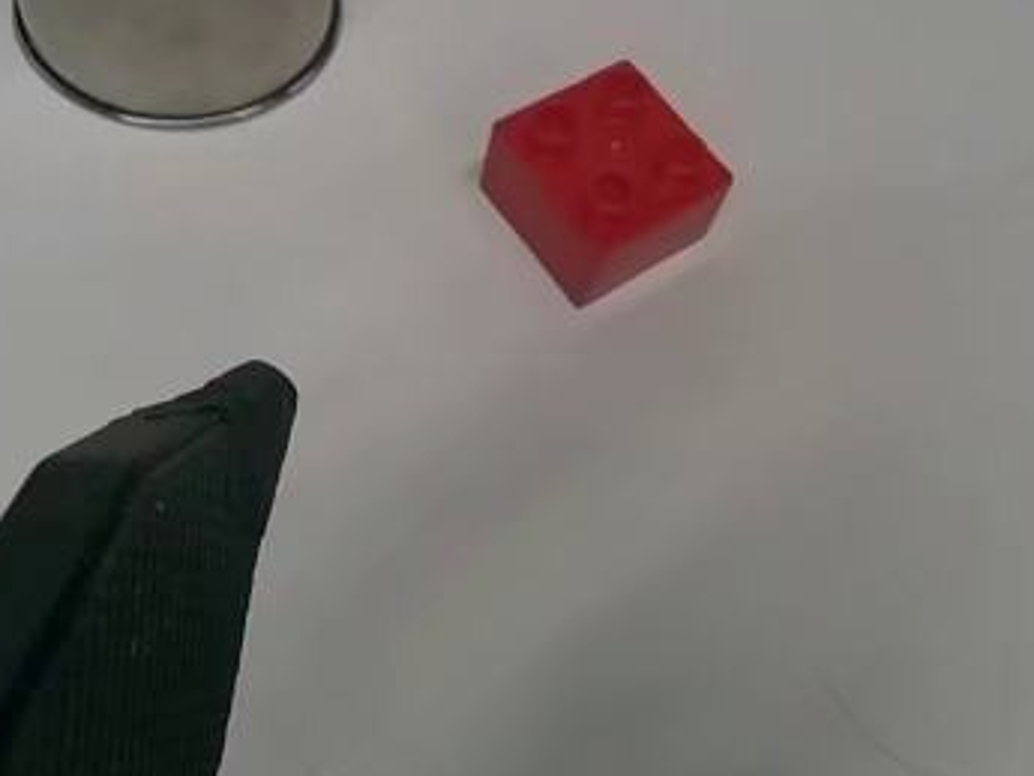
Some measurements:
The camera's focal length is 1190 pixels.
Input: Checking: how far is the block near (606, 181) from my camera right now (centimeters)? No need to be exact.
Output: 21
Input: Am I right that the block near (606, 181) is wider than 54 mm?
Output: no
